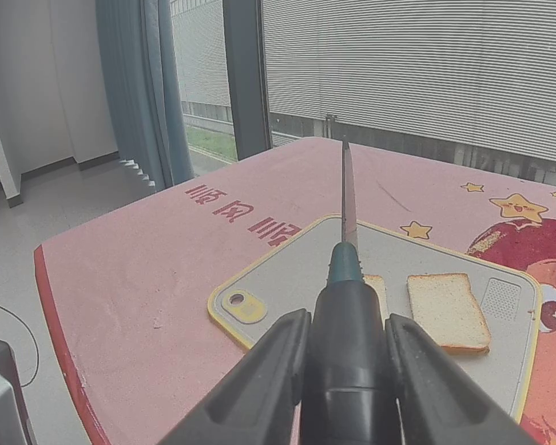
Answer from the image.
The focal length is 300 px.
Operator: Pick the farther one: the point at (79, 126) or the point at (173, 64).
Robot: The point at (79, 126).
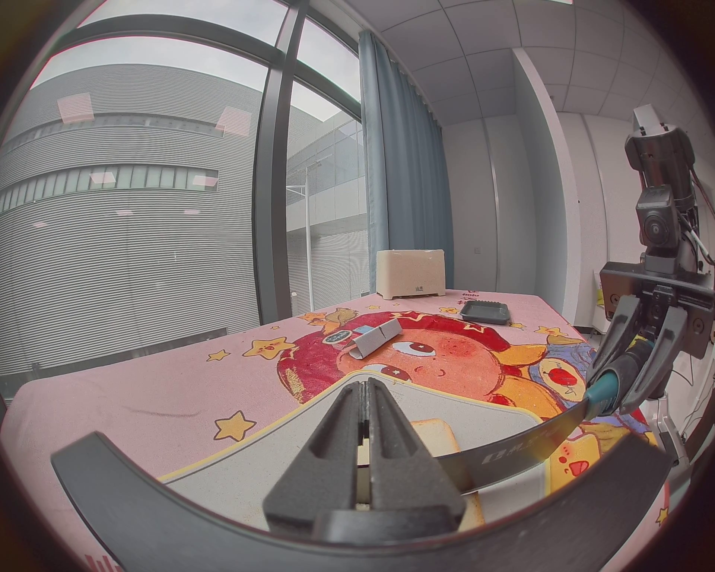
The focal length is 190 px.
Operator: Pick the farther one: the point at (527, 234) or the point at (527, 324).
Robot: The point at (527, 234).
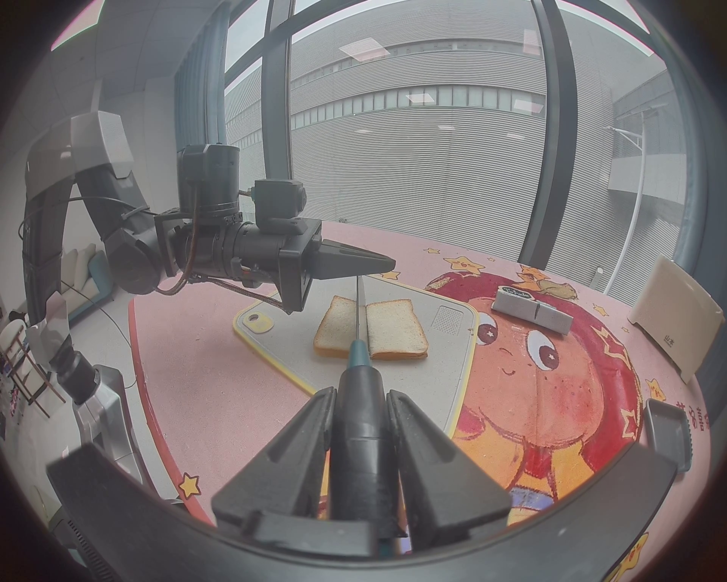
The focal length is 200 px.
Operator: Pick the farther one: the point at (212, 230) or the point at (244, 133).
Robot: The point at (244, 133).
